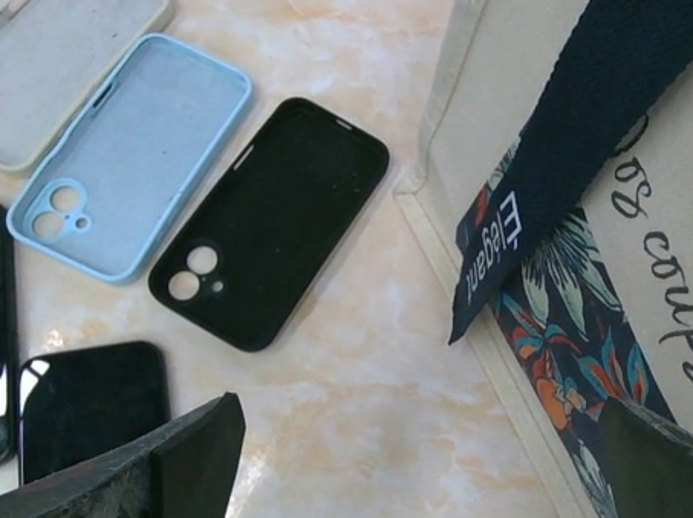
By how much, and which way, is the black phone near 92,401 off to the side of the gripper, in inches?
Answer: Left: 6.9 inches
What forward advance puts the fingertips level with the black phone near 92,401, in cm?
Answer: 9.0 centimetres
